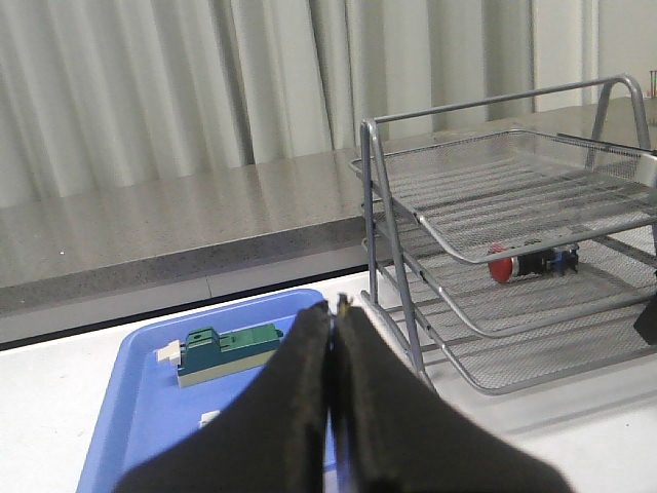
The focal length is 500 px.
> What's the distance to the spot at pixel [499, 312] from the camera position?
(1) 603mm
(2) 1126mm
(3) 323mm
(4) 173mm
1
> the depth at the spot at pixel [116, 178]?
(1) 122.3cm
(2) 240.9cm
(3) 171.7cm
1
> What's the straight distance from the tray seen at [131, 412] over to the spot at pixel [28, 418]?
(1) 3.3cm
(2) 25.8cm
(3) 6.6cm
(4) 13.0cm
4
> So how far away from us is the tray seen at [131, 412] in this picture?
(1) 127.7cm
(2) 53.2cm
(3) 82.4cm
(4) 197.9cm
2
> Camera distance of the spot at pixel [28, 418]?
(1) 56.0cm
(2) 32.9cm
1
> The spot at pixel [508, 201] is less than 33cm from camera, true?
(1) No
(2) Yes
1
